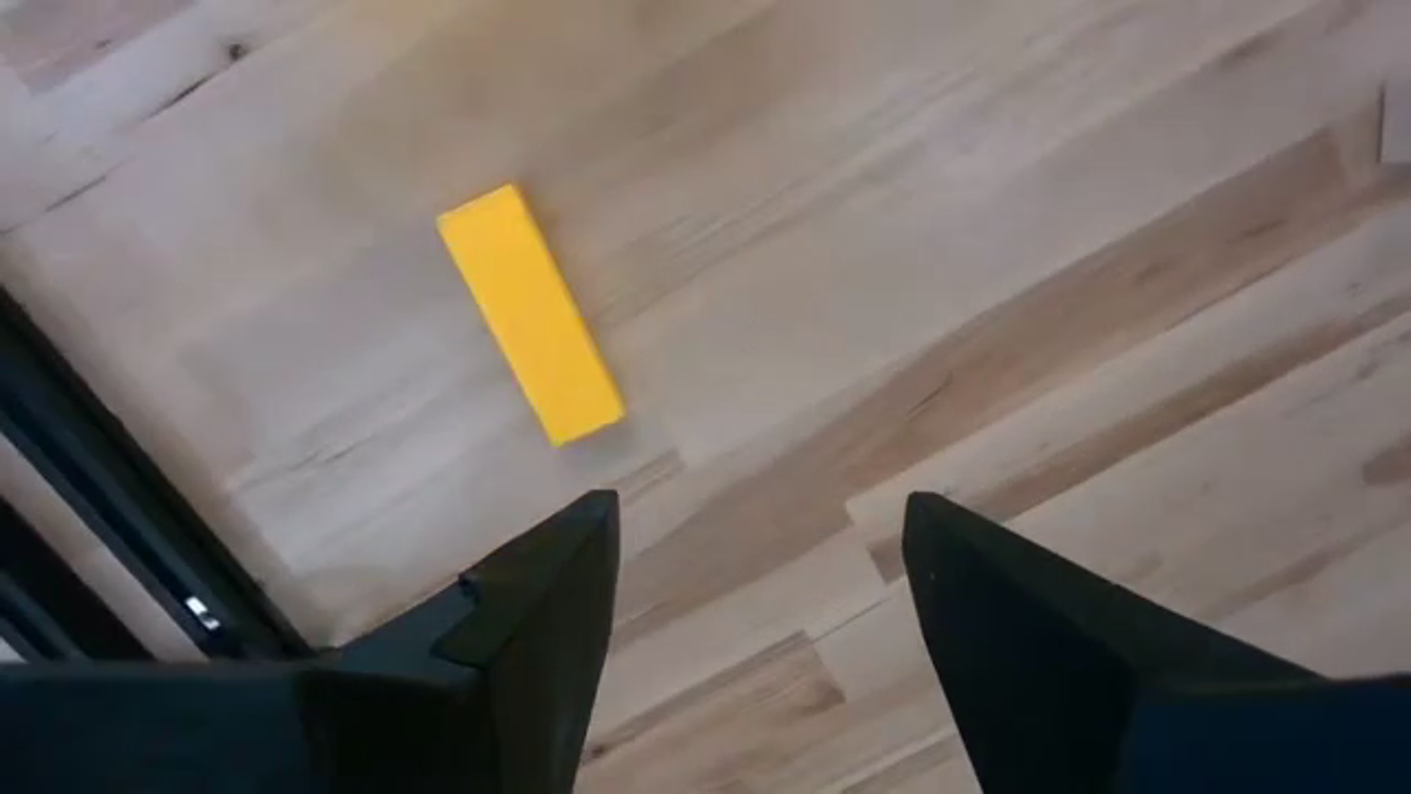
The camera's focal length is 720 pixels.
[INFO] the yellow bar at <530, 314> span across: 3.2 cm.
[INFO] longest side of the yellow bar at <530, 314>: 9.0 cm.
